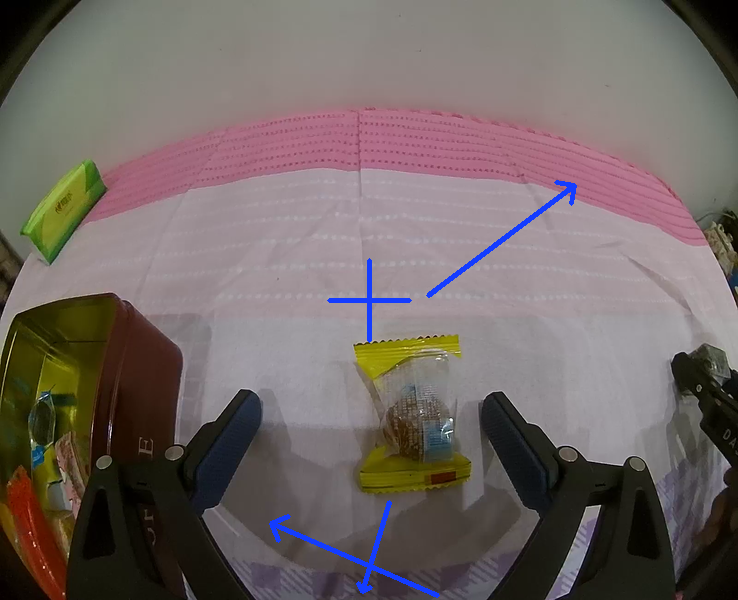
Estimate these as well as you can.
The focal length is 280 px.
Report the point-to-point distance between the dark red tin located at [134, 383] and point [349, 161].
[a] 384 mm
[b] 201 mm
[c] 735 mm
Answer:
[b]
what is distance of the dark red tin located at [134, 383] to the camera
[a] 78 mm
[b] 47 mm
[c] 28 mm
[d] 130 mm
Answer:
[a]
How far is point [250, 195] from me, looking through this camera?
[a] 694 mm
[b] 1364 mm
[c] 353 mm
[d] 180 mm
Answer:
[d]
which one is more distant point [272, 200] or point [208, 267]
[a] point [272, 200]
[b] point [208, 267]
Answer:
[a]
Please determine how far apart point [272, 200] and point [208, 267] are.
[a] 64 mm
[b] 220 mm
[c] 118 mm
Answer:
[a]
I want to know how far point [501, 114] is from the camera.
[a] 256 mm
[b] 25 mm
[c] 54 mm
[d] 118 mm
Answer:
[a]
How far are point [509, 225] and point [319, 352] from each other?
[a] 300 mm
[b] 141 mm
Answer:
[b]
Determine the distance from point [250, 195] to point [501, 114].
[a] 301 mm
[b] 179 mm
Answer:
[a]
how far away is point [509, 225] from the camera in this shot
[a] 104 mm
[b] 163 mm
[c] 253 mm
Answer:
[b]
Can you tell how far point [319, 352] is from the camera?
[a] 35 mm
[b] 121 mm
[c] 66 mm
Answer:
[b]
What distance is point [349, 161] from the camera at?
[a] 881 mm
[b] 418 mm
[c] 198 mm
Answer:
[c]
